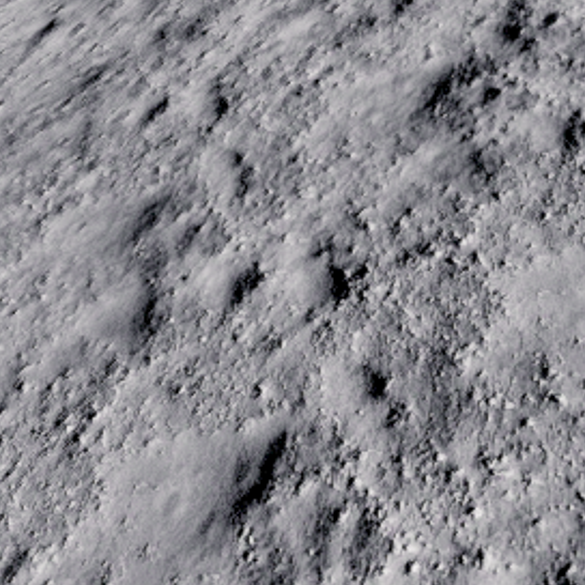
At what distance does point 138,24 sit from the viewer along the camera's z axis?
12.5 metres

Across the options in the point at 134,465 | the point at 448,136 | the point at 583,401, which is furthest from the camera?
the point at 448,136

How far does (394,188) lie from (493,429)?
3.34m

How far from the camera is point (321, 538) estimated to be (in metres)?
5.36

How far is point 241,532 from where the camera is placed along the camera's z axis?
554cm

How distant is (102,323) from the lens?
7.66 m

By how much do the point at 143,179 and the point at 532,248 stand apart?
5.13m

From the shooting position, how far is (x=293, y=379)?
21.3 ft

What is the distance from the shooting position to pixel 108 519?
19.4 feet

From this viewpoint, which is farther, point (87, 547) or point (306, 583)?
point (87, 547)

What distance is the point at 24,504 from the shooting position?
20.5 feet

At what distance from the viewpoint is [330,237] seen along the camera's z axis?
7.72 meters

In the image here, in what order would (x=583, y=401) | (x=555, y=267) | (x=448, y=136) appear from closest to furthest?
1. (x=583, y=401)
2. (x=555, y=267)
3. (x=448, y=136)

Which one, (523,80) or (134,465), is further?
(523,80)

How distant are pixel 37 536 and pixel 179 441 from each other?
1.48 metres

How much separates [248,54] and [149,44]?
83.3 inches

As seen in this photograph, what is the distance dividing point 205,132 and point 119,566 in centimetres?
612

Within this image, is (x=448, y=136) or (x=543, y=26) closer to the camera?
(x=448, y=136)

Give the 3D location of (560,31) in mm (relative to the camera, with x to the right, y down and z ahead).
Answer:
(3532, -3422, 9322)

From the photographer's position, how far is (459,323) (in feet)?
21.4

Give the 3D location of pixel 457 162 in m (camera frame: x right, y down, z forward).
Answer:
(1.90, -1.48, 8.07)

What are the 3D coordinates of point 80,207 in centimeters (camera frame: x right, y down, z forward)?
(-283, -111, 923)

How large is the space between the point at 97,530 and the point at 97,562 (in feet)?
0.98
